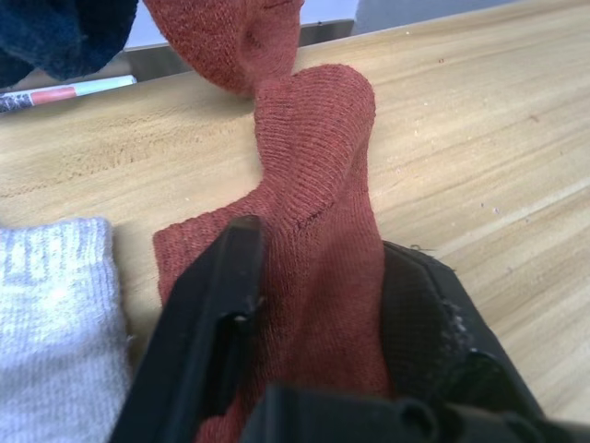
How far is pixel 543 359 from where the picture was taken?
10.3 cm

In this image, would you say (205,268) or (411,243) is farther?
(411,243)

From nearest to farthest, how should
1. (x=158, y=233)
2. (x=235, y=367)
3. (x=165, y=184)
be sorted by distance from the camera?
(x=235, y=367), (x=158, y=233), (x=165, y=184)

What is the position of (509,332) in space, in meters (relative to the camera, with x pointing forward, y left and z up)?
(0.107, -0.064, -0.033)

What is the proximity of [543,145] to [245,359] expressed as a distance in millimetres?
139

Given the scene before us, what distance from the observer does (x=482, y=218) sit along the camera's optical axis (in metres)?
0.125

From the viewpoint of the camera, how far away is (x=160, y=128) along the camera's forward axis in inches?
5.70

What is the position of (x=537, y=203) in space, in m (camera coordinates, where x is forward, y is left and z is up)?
(0.126, -0.085, 0.006)

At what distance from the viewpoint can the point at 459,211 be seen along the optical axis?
5.01 inches

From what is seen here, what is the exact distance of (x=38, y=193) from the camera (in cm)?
12.5

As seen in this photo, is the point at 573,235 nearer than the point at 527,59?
Yes

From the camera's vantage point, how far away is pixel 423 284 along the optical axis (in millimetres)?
75

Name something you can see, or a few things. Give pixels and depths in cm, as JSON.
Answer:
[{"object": "rust-red sock", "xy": [318, 176], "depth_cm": 9.4}]

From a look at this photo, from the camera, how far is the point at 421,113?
0.497 feet

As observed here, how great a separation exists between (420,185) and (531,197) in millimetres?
38

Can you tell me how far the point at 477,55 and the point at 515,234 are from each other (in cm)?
9.4

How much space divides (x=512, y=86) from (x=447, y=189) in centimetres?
6.5

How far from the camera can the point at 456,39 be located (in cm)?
17.4
